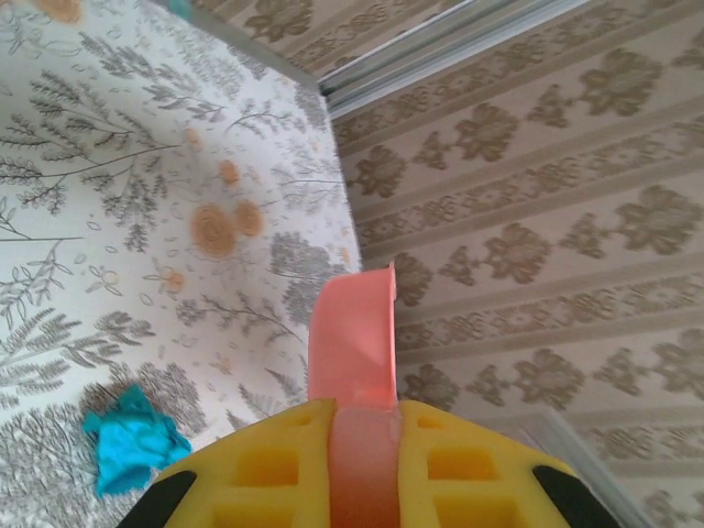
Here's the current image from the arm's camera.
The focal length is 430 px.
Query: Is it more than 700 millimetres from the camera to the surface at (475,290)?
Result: No
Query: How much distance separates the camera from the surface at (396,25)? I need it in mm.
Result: 472 millimetres
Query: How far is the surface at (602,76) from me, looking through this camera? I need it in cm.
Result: 43 centimetres
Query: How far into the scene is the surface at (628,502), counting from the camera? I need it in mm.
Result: 425 millimetres
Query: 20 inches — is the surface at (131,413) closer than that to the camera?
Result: Yes
